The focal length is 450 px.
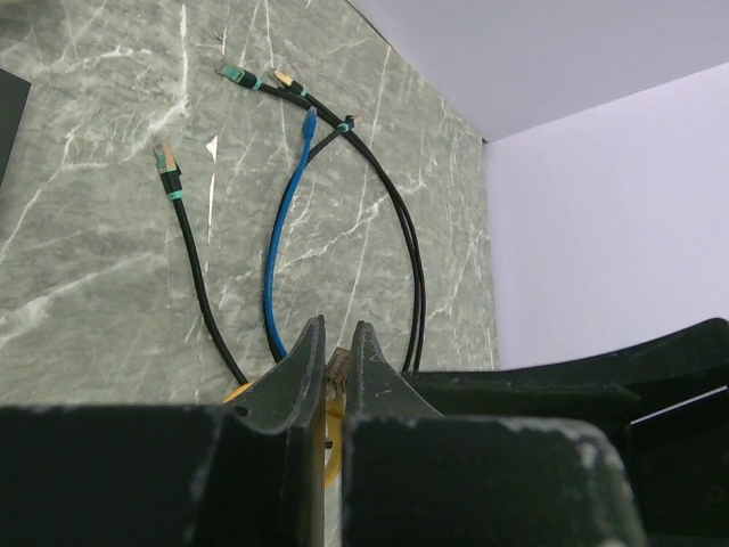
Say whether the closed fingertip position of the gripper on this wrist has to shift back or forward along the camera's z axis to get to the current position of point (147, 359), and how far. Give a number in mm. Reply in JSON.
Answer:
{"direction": "forward", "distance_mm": 162}

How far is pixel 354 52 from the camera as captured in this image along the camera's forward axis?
1.896ft

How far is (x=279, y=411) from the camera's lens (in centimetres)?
7.4

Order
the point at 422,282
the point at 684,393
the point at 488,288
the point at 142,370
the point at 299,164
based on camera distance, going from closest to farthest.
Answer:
the point at 684,393 → the point at 142,370 → the point at 299,164 → the point at 422,282 → the point at 488,288

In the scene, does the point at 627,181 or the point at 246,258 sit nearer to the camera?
the point at 246,258

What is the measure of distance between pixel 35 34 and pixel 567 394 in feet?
1.216

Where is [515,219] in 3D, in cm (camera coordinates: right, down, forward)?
(30.0, -11.2, 87.5)

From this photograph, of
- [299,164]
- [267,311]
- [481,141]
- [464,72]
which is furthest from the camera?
[481,141]

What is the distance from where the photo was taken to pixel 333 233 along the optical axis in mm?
491

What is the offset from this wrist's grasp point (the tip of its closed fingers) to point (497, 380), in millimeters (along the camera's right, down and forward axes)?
(57, 21, 19)

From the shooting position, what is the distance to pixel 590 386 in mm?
155

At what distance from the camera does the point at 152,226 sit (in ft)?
1.080

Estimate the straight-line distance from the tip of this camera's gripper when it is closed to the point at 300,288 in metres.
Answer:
0.295

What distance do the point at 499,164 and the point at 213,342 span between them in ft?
2.437

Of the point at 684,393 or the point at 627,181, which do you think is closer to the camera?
the point at 684,393

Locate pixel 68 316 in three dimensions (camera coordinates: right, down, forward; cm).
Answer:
(-18.5, 2.5, 27.8)

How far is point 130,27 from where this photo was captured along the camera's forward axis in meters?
0.338

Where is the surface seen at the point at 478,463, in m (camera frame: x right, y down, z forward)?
(0.008, 0.013, 0.031)

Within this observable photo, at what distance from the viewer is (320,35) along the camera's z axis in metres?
0.525

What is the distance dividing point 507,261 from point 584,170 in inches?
8.42

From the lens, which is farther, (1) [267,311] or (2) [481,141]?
(2) [481,141]

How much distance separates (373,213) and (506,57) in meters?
0.372

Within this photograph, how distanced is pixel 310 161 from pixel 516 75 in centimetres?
45.9

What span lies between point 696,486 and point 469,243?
0.654m

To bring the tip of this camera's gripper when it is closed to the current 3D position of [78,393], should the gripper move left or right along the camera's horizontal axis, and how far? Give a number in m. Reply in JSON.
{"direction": "left", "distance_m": 0.172}

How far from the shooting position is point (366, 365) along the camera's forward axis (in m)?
0.100

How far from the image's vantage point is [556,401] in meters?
0.159
